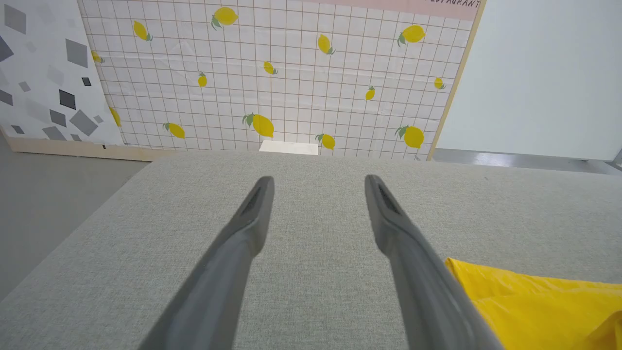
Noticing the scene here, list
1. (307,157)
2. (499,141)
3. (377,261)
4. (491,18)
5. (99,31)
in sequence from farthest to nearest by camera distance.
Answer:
(499,141) → (491,18) → (99,31) → (307,157) → (377,261)

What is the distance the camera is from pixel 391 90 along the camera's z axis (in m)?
0.85

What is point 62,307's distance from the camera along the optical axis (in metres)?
0.18

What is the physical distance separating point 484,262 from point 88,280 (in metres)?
0.39

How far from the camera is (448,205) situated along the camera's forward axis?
31.7cm

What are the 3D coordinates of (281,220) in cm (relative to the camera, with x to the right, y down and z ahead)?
(-3.4, 6.4, 27.8)

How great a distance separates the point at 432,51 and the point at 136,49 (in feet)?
3.28

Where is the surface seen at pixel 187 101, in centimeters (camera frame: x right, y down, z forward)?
(-45.8, -24.1, 87.9)

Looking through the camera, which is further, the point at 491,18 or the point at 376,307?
the point at 491,18

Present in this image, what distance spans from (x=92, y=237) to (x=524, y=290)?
0.43 metres

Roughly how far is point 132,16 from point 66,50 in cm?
29.3

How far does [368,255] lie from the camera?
0.786ft

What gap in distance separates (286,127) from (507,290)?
82.1 cm

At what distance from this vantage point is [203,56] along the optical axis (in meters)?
0.80

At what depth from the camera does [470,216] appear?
0.30 metres

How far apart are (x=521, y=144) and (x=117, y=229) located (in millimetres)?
1570

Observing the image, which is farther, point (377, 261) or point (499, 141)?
point (499, 141)

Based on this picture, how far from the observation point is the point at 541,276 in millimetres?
225

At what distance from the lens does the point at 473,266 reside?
21.7cm

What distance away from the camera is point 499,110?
1.06 metres

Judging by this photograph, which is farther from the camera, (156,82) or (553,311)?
(156,82)

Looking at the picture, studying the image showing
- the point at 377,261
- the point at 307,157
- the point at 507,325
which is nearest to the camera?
the point at 507,325

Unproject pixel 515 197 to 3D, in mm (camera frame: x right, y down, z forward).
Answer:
(309, 48, 345)
